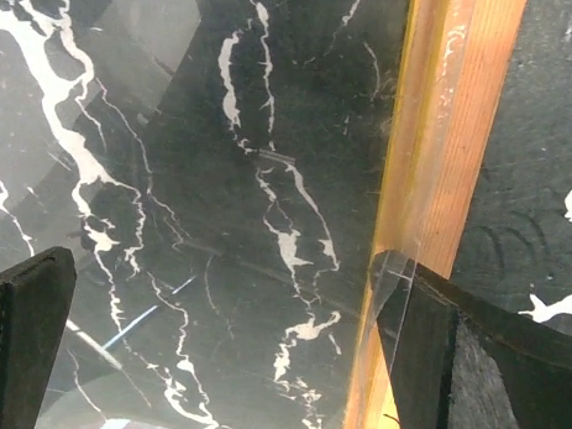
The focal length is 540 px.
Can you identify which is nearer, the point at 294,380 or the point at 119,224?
the point at 119,224

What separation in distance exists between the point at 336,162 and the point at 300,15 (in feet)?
0.14

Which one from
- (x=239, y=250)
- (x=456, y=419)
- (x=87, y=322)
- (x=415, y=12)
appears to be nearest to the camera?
(x=456, y=419)

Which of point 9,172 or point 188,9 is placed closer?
point 188,9

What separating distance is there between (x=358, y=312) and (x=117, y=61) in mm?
116

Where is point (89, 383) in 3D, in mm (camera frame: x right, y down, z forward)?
(-89, 76, 237)

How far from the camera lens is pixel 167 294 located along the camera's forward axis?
0.643 feet

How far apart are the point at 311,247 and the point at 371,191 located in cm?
2.9

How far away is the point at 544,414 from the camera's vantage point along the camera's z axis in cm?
7.0

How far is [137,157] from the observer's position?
16.1cm

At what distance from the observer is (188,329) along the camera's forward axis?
207 millimetres

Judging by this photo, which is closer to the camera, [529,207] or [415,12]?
[415,12]

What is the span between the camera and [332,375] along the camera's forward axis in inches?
8.45

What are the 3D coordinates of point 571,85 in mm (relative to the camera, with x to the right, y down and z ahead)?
(71, -32, 137)

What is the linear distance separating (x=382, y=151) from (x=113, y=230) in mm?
93

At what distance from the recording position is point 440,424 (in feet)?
0.34

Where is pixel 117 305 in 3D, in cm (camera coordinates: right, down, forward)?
(-6.5, 3.5, 20.2)

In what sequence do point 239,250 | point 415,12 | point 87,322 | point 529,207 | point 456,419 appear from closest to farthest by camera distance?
point 456,419 → point 415,12 → point 529,207 → point 239,250 → point 87,322

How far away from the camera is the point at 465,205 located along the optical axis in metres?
0.16

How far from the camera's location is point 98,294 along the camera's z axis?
7.86 inches

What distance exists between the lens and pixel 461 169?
153 millimetres

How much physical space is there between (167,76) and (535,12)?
0.09m

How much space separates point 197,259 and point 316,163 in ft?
0.19
